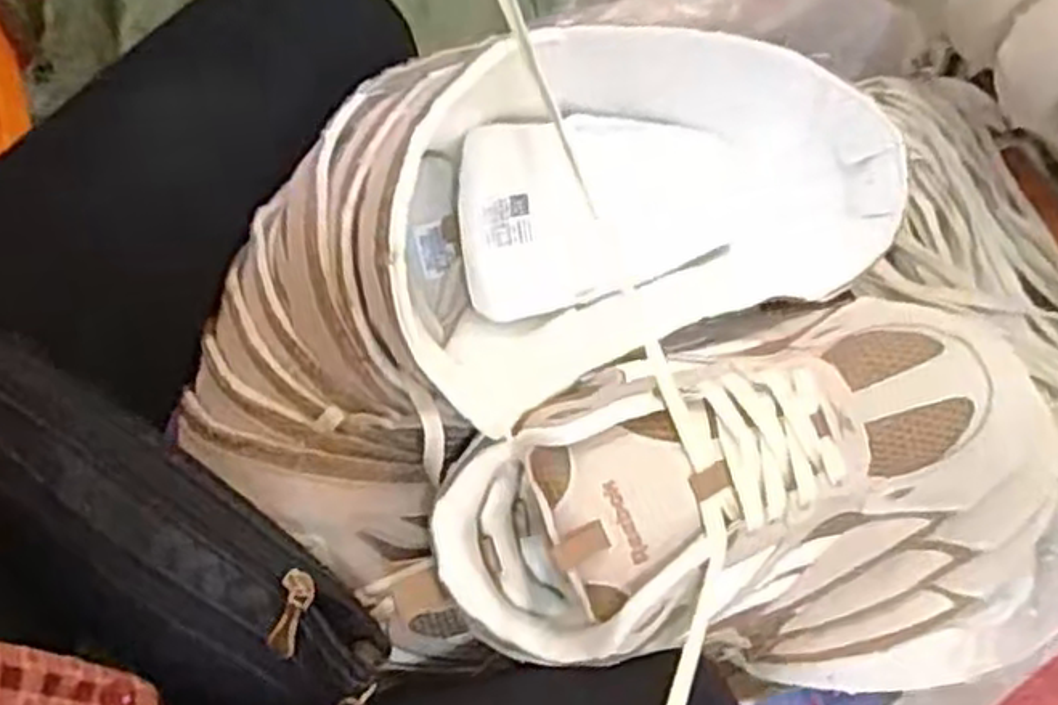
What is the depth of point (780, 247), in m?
0.38
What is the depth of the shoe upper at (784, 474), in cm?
41.5
